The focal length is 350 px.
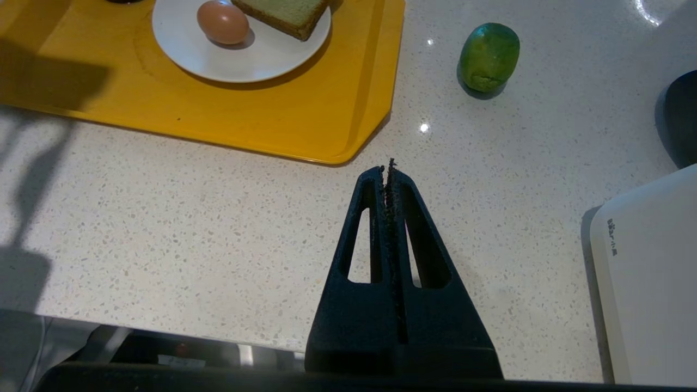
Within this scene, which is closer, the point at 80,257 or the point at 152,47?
the point at 80,257

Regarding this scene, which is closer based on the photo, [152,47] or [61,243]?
[61,243]

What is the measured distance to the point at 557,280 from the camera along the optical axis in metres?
0.29

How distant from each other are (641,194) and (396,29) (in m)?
0.25

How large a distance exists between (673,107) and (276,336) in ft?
1.41

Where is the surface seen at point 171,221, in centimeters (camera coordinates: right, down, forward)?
(-15.2, 2.0, 29.8)

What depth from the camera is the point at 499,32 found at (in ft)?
1.04

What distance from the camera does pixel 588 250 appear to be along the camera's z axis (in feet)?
0.97

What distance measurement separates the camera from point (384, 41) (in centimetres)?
33.1

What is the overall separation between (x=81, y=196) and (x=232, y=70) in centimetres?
17.8

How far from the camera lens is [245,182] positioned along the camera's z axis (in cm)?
31.4

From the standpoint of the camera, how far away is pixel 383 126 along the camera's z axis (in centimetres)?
33.7

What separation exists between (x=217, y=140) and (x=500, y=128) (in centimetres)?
26.9

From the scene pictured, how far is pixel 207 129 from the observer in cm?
33.5

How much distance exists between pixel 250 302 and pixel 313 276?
5.3 centimetres

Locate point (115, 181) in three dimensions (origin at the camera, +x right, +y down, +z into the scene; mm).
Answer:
(-208, -15, 310)

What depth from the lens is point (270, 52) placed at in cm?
35.9

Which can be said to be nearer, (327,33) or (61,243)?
(61,243)

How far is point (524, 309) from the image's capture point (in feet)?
0.92

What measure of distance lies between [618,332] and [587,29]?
1.057ft

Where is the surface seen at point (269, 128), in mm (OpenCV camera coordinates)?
(-76, -67, 337)
